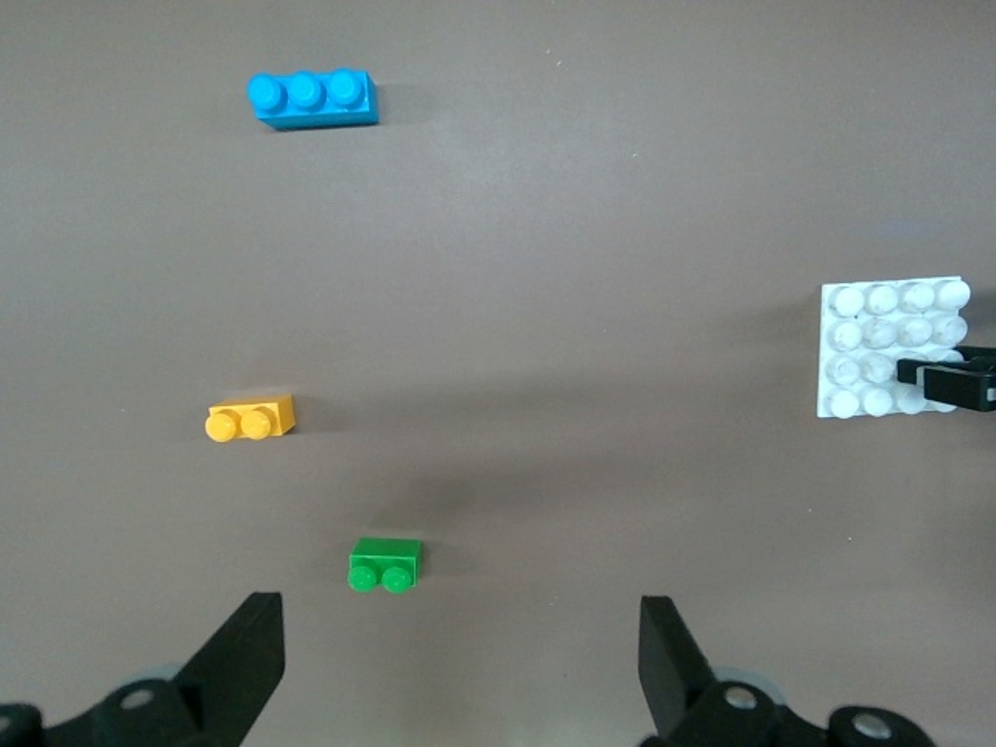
To pick up the green two-stud brick seen at [385, 565], how wide is it across? Answer in a sentence.
Width-wise, the green two-stud brick seen at [385, 565] comes in at 0.065 m.
Between the green two-stud brick seen at [385, 565] and the blue three-stud brick seen at [310, 98], which is at greater depth? Answer in a sentence.
Between the green two-stud brick seen at [385, 565] and the blue three-stud brick seen at [310, 98], the greater distance from the camera belongs to the green two-stud brick.
I'd like to know the distance between the blue three-stud brick seen at [310, 98] and the yellow block seen at [249, 420]. Answer in a sentence.
The vector from the blue three-stud brick seen at [310, 98] to the yellow block seen at [249, 420] has a length of 0.273 m.
If I'm looking through this camera, how far away is the yellow block seen at [249, 420]? Answer in a sentence.
The distance between the lens and the yellow block seen at [249, 420] is 0.526 m.
